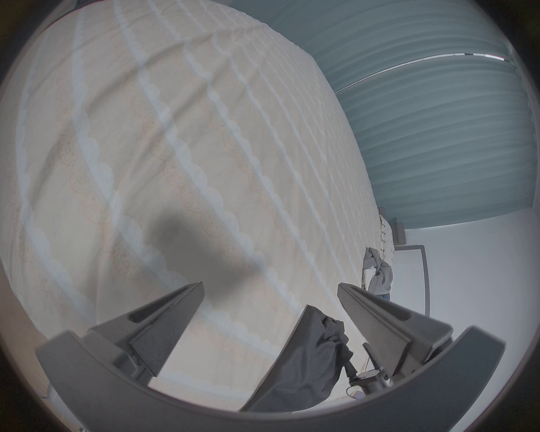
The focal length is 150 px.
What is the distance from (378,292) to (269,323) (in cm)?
55.0

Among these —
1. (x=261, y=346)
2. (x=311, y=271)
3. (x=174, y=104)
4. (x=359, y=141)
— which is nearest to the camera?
(x=174, y=104)

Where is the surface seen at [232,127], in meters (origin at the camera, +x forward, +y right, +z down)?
(0.163, -0.045, -0.111)

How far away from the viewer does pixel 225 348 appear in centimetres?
11.8

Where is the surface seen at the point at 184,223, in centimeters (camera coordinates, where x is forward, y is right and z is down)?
(11.6, -7.3, 0.6)

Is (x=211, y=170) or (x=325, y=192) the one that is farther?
(x=325, y=192)

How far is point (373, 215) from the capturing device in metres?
0.910

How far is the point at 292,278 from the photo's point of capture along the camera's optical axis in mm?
207

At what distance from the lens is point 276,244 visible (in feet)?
0.633

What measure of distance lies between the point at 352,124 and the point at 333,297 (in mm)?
1439

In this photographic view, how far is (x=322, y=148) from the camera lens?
0.356 m

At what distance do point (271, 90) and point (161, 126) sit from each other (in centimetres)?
23.6

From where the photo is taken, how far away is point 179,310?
2.44 inches

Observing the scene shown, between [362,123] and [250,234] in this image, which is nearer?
[250,234]

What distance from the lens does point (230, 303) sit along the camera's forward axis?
13.4cm

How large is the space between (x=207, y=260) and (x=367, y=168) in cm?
164.4

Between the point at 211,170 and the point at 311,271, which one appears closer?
the point at 211,170

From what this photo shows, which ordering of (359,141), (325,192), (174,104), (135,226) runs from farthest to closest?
(359,141), (325,192), (174,104), (135,226)

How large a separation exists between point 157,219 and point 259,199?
4.52 inches

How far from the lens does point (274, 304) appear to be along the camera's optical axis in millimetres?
177

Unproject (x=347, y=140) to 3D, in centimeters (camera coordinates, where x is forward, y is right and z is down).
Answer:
(65.4, 41.0, -39.6)

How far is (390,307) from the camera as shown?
0.158ft

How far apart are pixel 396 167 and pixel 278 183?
5.143 feet
